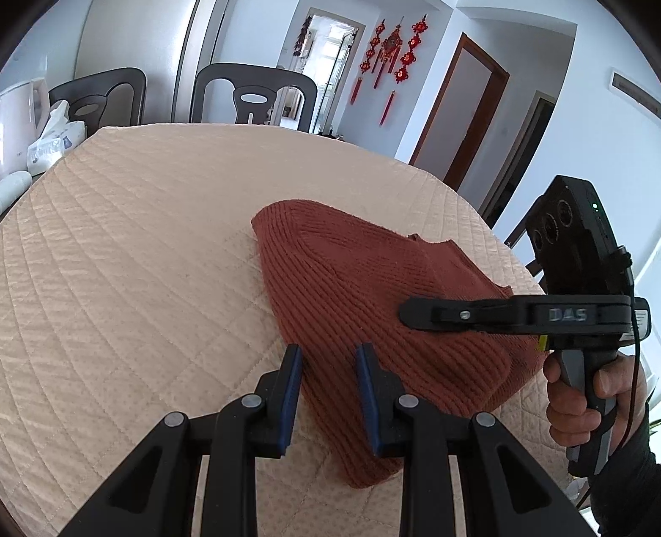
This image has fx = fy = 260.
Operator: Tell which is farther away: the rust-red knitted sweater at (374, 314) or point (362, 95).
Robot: Point (362, 95).
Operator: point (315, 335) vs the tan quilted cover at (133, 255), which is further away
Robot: The tan quilted cover at (133, 255).
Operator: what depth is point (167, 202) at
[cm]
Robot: 23.0 centimetres.
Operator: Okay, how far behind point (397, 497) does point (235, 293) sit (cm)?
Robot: 7.7 centimetres.
